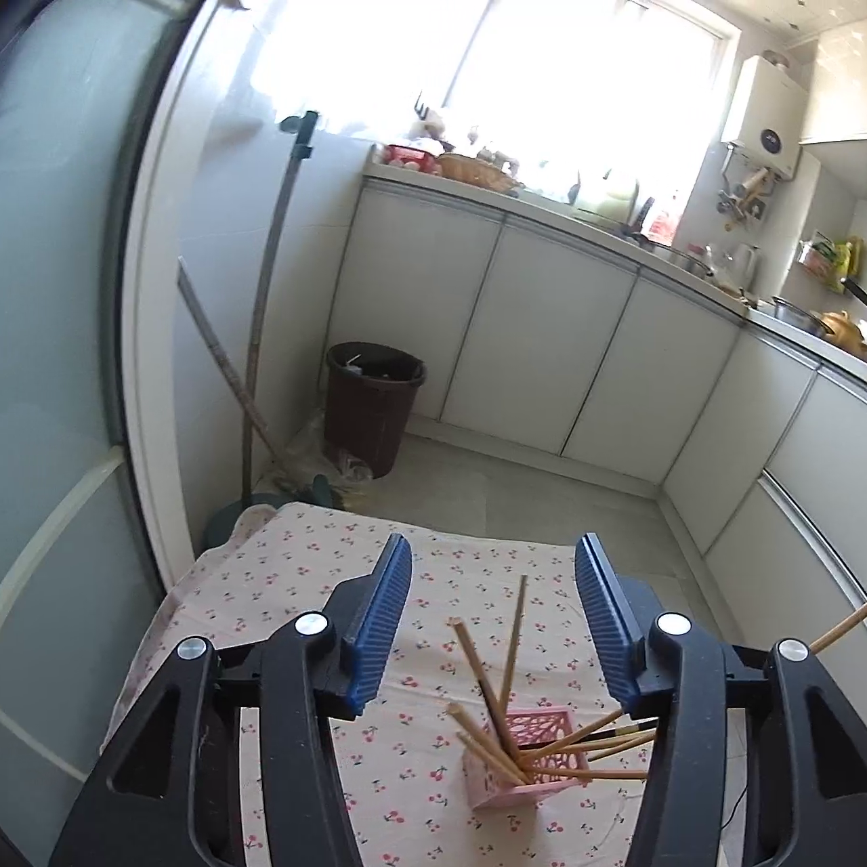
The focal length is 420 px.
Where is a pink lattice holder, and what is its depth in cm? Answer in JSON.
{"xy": [502, 797], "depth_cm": 24.4}
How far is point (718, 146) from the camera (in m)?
1.25
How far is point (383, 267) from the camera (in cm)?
105.1
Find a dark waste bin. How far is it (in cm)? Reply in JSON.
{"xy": [374, 407], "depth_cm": 94.9}
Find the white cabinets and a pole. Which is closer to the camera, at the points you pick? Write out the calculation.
White cabinets: at (537, 353), depth ≈ 118.2 cm
Pole: at (253, 352), depth ≈ 54.6 cm
Compare the depths: 54.6 < 118.2
Answer: pole
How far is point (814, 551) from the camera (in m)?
0.70
